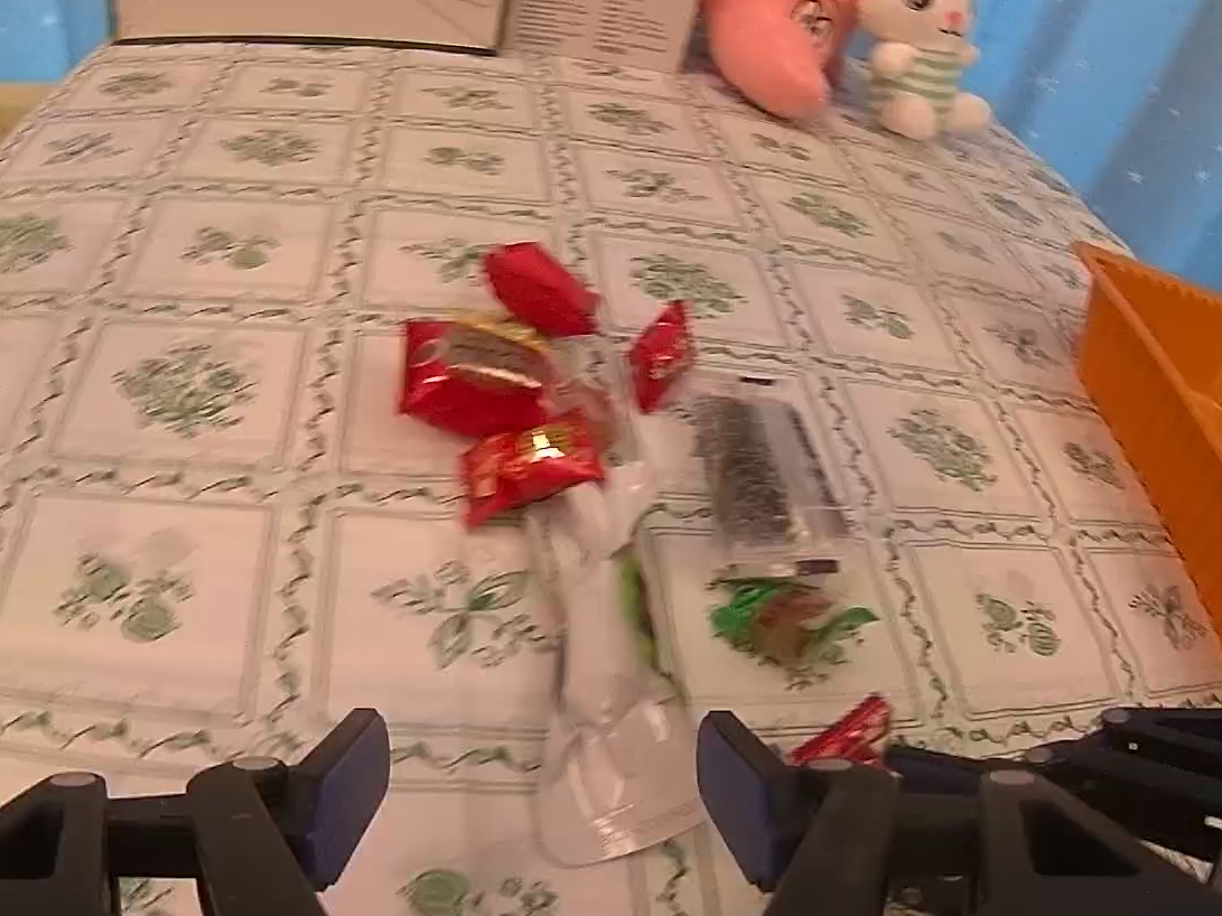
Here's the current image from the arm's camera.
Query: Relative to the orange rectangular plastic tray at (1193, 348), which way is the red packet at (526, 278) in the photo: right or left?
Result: left
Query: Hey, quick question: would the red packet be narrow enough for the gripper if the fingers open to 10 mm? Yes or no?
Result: no
